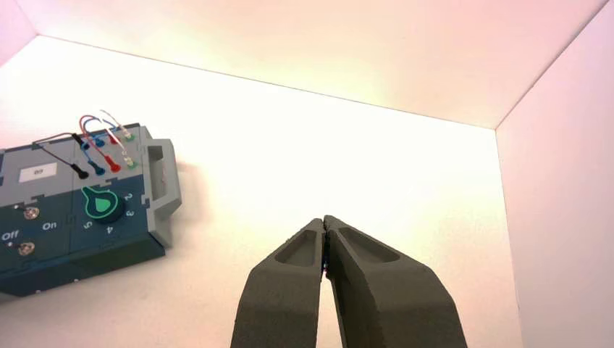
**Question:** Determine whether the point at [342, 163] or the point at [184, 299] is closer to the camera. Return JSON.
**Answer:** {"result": "point at [184, 299]"}

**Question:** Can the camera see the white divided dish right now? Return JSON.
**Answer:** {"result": false}

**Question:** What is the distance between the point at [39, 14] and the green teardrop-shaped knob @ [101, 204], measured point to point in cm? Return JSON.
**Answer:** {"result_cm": 61.0}

